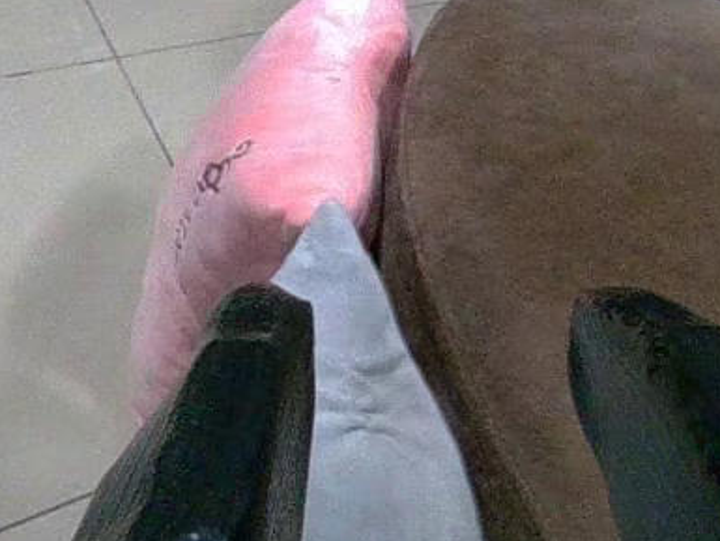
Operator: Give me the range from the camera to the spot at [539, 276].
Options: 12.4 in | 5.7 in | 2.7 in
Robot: 12.4 in
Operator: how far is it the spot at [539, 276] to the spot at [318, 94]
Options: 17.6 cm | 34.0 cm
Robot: 17.6 cm
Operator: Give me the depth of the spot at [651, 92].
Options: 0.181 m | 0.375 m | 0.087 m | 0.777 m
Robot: 0.375 m
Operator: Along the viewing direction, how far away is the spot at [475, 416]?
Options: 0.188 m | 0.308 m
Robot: 0.308 m
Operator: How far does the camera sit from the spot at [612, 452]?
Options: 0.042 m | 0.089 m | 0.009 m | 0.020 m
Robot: 0.089 m
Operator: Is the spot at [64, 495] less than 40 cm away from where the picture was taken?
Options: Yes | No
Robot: No
